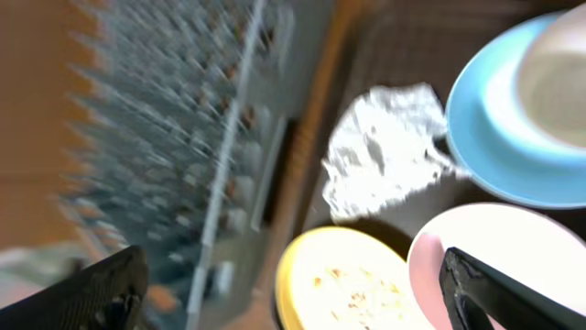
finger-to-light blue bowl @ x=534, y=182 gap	208 mm.
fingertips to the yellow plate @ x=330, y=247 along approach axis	194 mm.
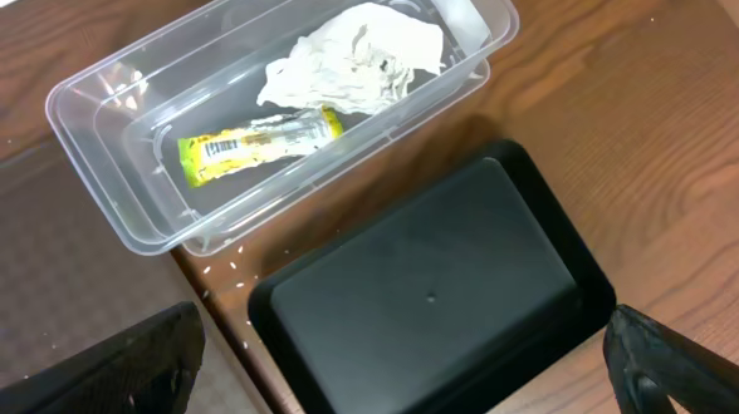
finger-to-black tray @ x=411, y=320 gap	286 mm.
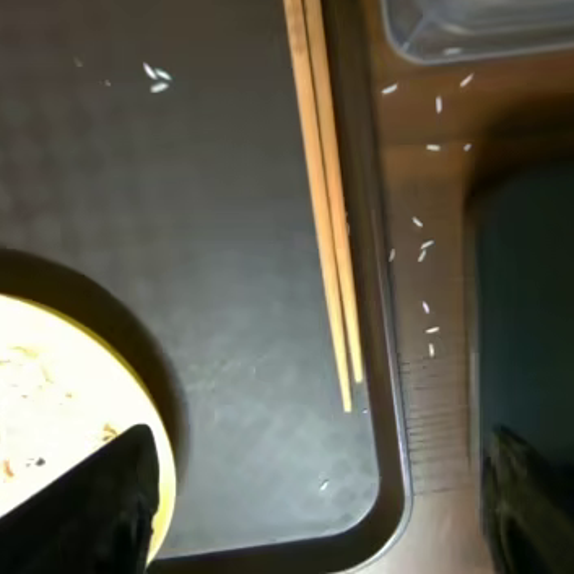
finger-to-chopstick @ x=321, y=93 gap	173 mm.
